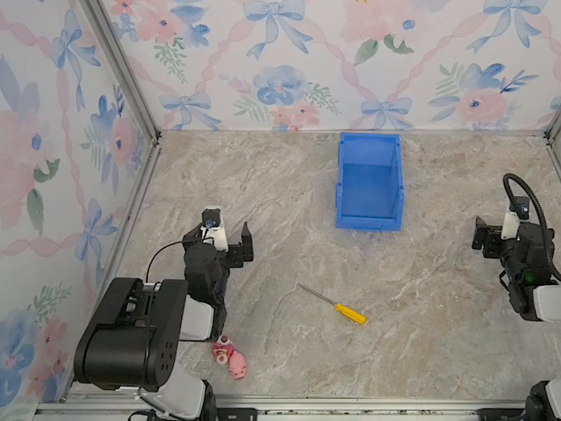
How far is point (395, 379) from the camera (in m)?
0.815
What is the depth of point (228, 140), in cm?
121.3
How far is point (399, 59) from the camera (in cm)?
106.8
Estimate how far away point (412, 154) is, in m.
1.186
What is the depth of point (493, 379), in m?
0.814
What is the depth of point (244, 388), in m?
0.802
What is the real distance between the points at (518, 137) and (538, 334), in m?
0.573
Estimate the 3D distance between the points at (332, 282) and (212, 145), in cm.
54.0
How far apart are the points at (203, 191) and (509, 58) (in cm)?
85.9
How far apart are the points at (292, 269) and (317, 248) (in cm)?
7.9
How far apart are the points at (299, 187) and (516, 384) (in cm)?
65.0
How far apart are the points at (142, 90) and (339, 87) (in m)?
0.538
